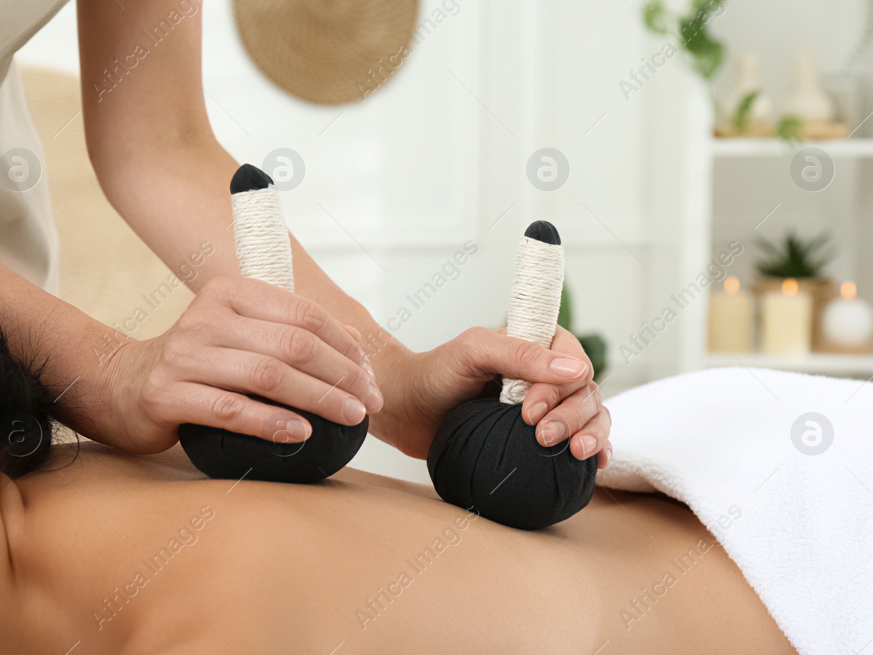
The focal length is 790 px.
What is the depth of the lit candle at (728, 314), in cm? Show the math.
Opposite edges: (732, 276), (731, 353)
Actual size ≈ 21.8 cm
Size in the image = √((732 − 731)² + (353 − 276)²) = 77 px
Distance from the camera = focal length × actual size / size in the image = 790 × 21.8 / 77 = 223.7 cm
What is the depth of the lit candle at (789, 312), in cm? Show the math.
Opposite edges: (787, 278), (787, 355)
Actual size ≈ 21.4 cm
Size in the image = 355 − 278 = 77 px
Distance from the camera = focal length × actual size / size in the image = 790 × 21.4 / 77 = 219.6 cm
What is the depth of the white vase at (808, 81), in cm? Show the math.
Opposite edges: (806, 50), (806, 122)
Actual size ≈ 19.8 cm
Size in the image = 122 − 50 = 72 px
Distance from the camera = focal length × actual size / size in the image = 790 × 19.8 / 72 = 217.2 cm
